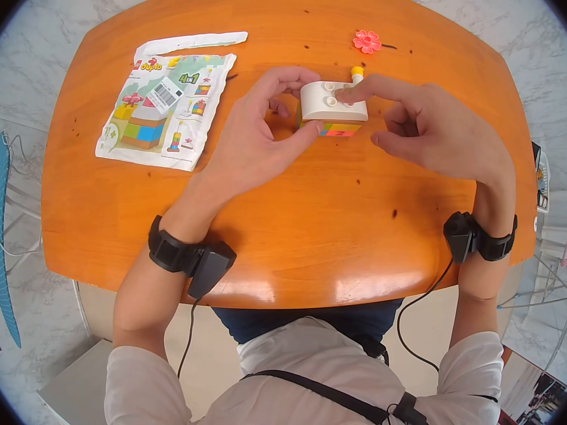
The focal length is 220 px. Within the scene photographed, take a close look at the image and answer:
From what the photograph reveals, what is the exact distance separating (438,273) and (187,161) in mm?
377

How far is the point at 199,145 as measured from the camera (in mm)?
236

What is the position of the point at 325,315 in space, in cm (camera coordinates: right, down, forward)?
(8.7, 21.7, 41.7)

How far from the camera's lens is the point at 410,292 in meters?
0.259

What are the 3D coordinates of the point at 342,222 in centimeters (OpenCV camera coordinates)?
(7.0, 1.2, 25.2)

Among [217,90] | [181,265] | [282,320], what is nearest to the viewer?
[181,265]

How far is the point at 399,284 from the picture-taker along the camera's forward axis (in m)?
0.256

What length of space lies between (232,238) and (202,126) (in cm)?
14.0

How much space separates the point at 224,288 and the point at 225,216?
0.293ft

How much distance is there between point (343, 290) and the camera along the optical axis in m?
0.254

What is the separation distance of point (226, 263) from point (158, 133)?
178 mm

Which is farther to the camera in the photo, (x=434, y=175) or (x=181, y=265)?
(x=434, y=175)

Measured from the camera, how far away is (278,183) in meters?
0.249

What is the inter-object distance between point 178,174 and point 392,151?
9.37 inches

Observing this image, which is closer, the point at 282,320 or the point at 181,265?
the point at 181,265

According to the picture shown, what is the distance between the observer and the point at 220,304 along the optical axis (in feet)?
0.820

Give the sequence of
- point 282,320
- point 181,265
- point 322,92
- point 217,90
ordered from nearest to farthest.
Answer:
point 322,92, point 181,265, point 217,90, point 282,320

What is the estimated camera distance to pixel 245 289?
25.1 cm

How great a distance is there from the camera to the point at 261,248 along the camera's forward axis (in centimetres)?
25.1

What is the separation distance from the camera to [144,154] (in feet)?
0.722

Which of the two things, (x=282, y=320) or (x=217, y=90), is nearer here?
(x=217, y=90)

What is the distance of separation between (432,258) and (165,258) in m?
0.337

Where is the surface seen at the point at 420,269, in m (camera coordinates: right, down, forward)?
(0.192, 0.080, 0.256)
